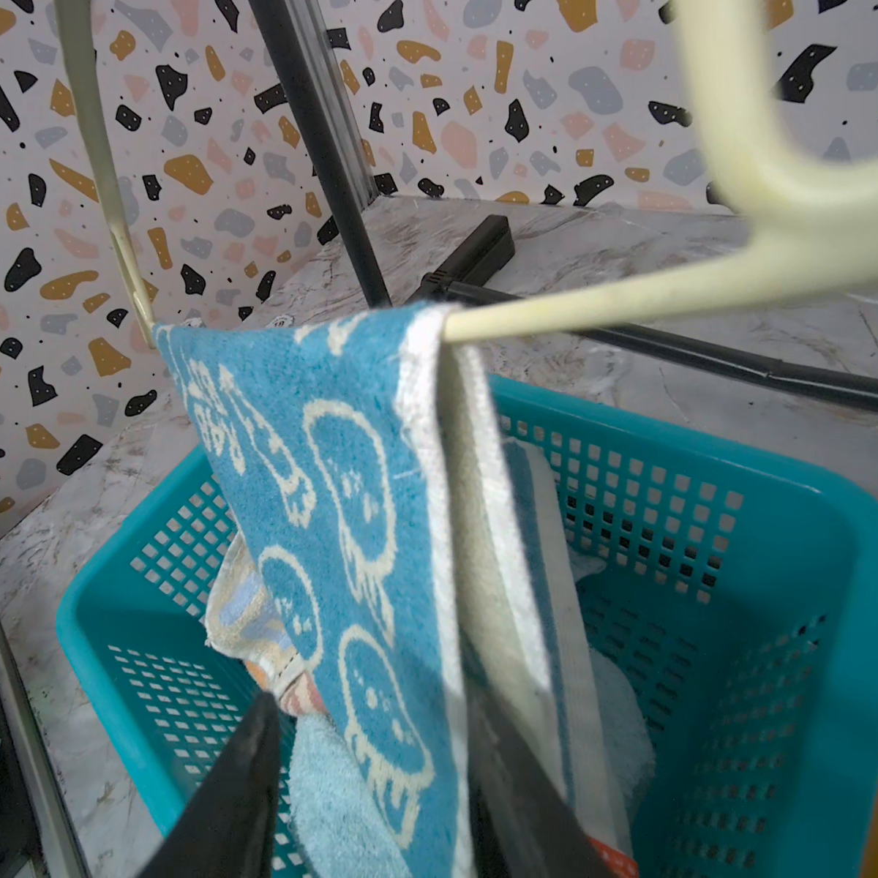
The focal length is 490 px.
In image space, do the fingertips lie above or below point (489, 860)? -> Above
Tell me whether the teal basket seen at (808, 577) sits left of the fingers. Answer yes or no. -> No
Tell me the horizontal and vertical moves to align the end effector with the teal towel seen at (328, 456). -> Left by 1 centimeter, then up by 3 centimeters
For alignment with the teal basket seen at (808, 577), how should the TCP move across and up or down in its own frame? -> Right by 18 centimeters and down by 5 centimeters
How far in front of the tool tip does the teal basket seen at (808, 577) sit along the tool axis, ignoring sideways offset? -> 10 centimeters
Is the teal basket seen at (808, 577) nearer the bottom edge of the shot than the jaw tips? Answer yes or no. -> No
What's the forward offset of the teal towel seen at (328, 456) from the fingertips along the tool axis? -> 4 centimeters
